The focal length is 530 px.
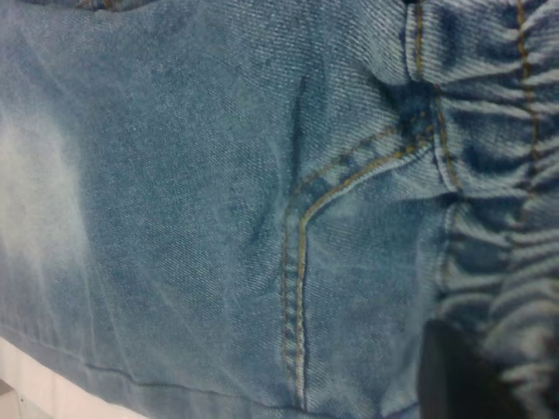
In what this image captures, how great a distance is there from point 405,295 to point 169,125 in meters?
0.116

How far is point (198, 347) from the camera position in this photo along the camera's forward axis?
0.230 metres

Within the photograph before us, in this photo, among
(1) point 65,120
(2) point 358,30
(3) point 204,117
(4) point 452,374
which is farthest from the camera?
(1) point 65,120

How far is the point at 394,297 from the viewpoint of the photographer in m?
0.154

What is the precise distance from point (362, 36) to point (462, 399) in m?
0.090

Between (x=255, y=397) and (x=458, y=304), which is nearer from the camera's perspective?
(x=458, y=304)

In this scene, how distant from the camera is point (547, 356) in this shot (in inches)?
4.28

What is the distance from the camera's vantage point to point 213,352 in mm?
223

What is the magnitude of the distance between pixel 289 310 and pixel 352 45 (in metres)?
0.092

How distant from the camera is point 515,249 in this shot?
4.87 inches

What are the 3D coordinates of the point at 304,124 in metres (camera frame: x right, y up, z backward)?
(0.009, 0.027, -0.157)

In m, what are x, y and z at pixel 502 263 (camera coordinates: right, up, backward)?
(0.053, -0.012, -0.126)

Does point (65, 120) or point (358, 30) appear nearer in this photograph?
point (358, 30)

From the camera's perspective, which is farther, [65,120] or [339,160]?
[65,120]

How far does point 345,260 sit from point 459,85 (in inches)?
2.42

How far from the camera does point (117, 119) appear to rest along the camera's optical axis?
23.8 cm

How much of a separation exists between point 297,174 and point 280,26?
0.142 feet

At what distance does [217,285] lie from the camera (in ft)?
0.698

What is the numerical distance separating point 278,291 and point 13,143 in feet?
0.710

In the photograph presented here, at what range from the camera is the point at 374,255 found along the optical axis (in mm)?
154

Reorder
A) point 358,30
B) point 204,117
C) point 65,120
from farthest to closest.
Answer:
1. point 65,120
2. point 204,117
3. point 358,30

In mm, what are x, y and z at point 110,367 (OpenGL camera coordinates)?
(-89, -83, -290)

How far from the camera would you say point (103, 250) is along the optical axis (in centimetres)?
27.0
